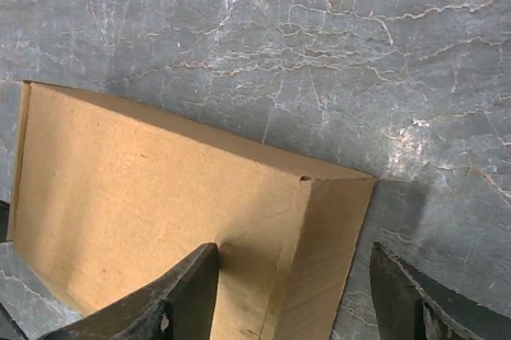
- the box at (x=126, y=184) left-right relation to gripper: Left
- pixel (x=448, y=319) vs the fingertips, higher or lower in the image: Lower
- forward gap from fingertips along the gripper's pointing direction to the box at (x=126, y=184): 1.5 in
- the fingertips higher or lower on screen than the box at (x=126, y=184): Lower
